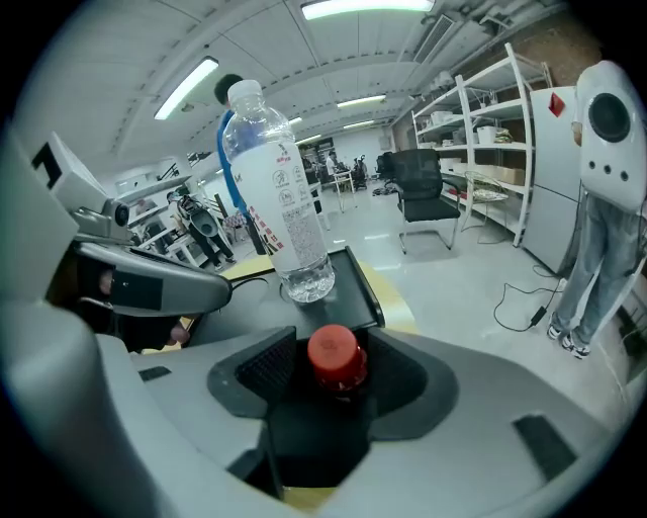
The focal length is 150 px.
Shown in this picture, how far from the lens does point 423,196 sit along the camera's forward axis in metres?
1.372

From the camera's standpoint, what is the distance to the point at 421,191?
1.345 metres

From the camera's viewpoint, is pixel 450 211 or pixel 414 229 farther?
pixel 414 229

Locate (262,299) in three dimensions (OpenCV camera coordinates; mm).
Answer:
(-87, 64, 190)

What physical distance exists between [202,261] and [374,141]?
20.194 ft

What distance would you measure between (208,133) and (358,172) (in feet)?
14.802

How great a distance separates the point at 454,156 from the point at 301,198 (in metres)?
3.639

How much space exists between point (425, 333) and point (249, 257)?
2540mm

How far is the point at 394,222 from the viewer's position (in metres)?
2.136

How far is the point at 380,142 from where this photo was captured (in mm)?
4569

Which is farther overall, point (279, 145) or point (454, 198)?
point (454, 198)

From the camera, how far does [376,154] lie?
15.688 ft

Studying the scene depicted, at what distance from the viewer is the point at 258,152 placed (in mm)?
96

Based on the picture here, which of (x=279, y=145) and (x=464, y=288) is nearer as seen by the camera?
(x=279, y=145)

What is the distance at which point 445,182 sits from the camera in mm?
1171

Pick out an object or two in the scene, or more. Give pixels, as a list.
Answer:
- small bottle (336, 356)

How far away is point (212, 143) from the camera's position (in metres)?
2.977

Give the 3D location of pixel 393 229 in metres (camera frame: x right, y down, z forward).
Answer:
(0.899, -0.316, 1.957)
